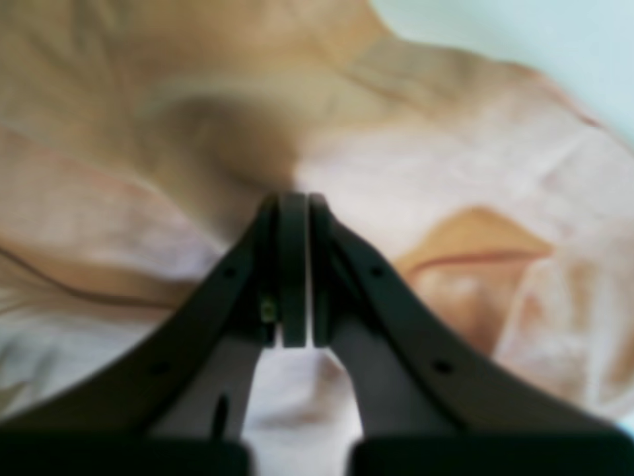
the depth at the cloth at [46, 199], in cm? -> About 14 centimeters
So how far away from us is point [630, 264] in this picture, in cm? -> About 16 centimeters
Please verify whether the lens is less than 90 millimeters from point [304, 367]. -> No
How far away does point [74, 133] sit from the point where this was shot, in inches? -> About 5 inches
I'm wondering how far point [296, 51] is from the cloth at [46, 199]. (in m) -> About 0.11 meters
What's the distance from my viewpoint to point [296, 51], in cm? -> About 13 centimeters
